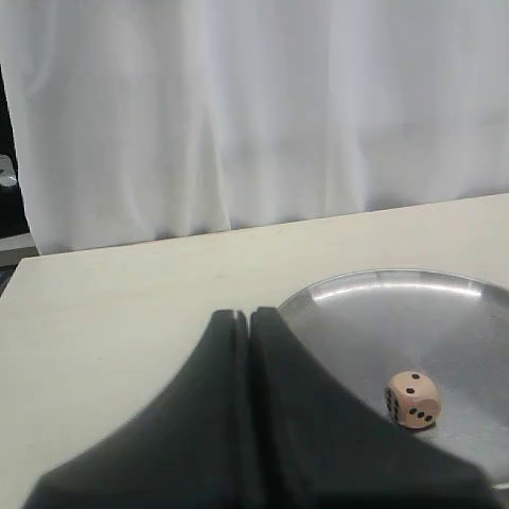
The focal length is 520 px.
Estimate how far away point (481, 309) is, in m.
0.485
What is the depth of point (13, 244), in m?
0.788
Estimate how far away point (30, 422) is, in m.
0.408
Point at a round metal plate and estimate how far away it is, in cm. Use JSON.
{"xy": [502, 338], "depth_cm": 44.8}
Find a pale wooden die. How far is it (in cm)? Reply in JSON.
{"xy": [413, 399], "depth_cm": 35.6}
